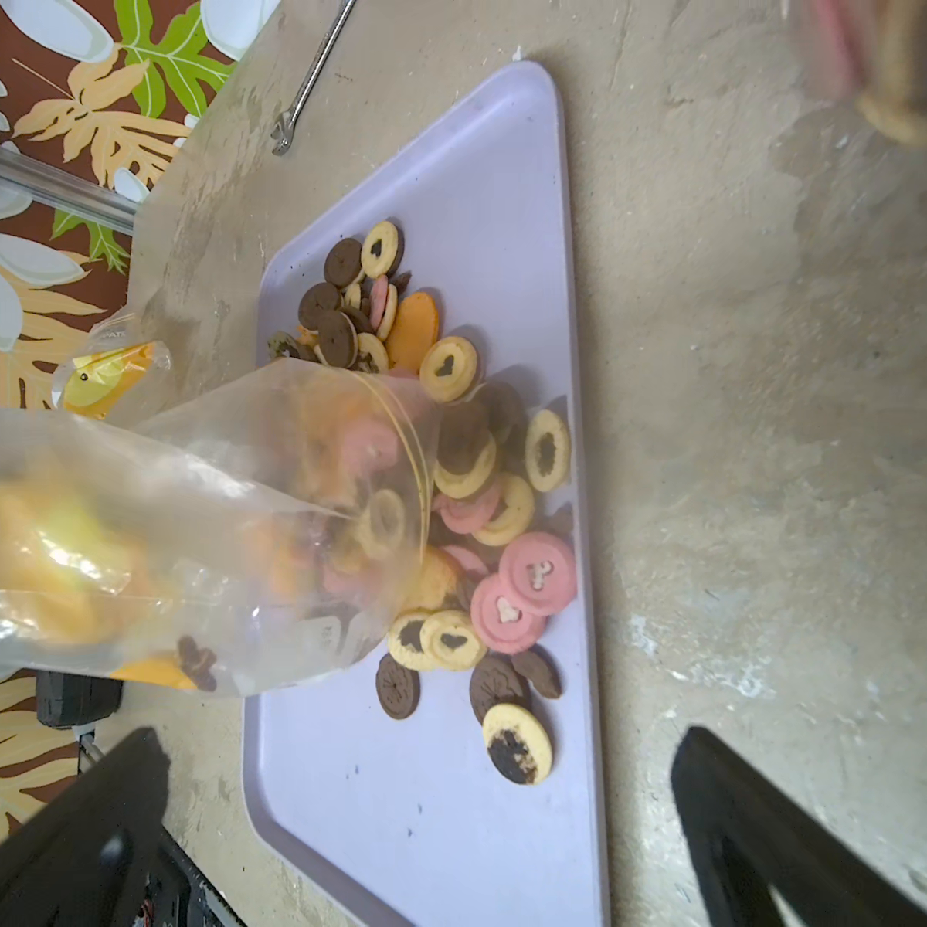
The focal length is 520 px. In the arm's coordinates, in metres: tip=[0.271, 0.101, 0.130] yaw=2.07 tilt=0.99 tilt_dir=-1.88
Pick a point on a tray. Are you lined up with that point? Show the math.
Tray: at (381, 803)
Spot straight below the gripper: (682, 672)
Gap right in the image: about -0.157 m
Gap up in the image: about -0.082 m
Image right, in the arm's axes = (cos(yaw), sin(yaw)) = (cos(2.07), sin(2.07)) = (-0.479, 0.878)
Image up, in the arm's axes = (-sin(yaw), cos(yaw)) = (-0.878, -0.479)
Move = gap right * image right + gap up * image up = -0.157 * (-0.479, 0.878) + (-0.082) * (-0.878, -0.479) = (0.147, -0.099) m
Goal = tip + move = (0.271, 0.101) + (0.147, -0.099) = (0.418, 0.002) m
Length of the move = sqrt(0.147^2 + (-0.099)^2) = 0.177 m
Lined up (within 0.02 m)? 0.177 >= 0.02, so no
